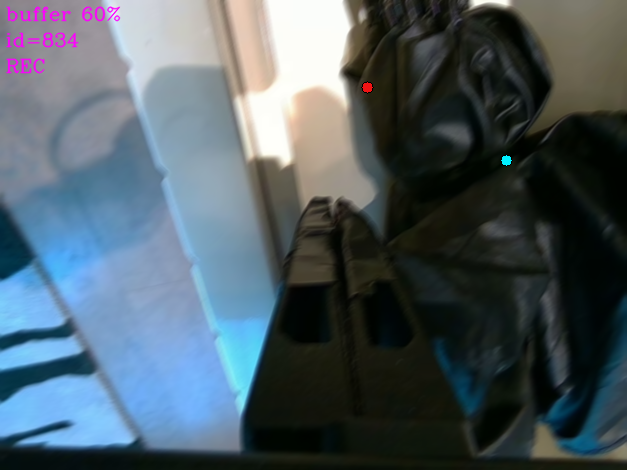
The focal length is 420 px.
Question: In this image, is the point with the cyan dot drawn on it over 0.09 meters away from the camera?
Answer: Yes.

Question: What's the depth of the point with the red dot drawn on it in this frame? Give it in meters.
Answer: About 0.196 meters.

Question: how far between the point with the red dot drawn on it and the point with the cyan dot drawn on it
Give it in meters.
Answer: About 0.073 meters.

